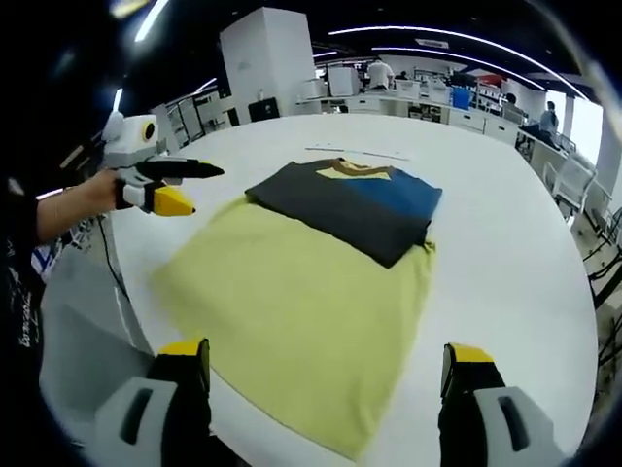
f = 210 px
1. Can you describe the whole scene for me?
A multicoloured garment lies on a big white table, with black and yellow gripper tips at the bottom and a hand holding a white and grey device with similar tips on the left. Behind the table is an open office or lab with white counters and a few people. Long strip lights run across the dark ceiling.
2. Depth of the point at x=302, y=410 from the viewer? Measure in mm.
126 mm.
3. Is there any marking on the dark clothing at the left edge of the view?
Yes, it has some white lettering on it.
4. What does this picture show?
A shirt with dark, blue and yellow-green sections is spread out on a white table in a large workspace, with gripper fingers in view and a hand holding another gripper-like device.
